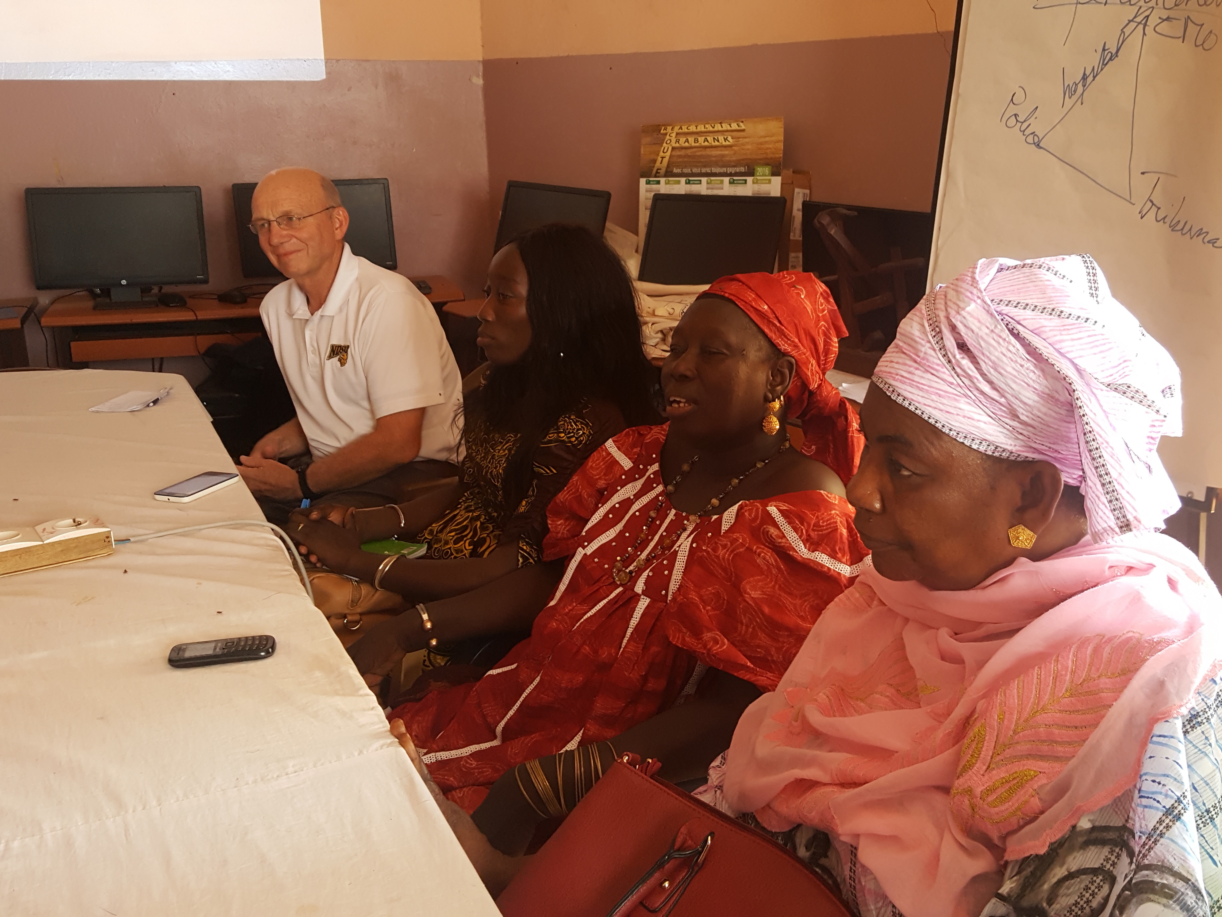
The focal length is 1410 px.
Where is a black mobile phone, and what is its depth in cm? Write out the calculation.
Pixel: (221, 651)
Edges: (169, 658), (273, 645)
Size in pixels = √((273 − 169)² + (658 − 645)²) = 105 px
Physical size ≈ 10.2 cm
Depth = focal length × physical size / size in pixels = 1410 × 10.2 / 105 = 137.0 cm
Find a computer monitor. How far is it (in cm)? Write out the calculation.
Pixel: (117, 238)
Edges: (30, 235), (206, 242)
Size in pixels = √((206 − 30)² + (242 − 235)²) = 176 px
Physical size ≈ 48.4 cm
Depth = focal length × physical size / size in pixels = 1410 × 48.4 / 176 = 387.8 cm
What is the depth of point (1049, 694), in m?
1.125
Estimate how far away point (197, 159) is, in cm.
405.5
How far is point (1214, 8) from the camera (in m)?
1.670
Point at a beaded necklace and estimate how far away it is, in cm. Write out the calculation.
Pixel: (689, 523)
Edges: (610, 573), (786, 438)
Size in pixels = √((786 − 610)² + (573 − 438)²) = 222 px
Physical size ≈ 27.4 cm
Depth = focal length × physical size / size in pixels = 1410 × 27.4 / 222 = 174.0 cm
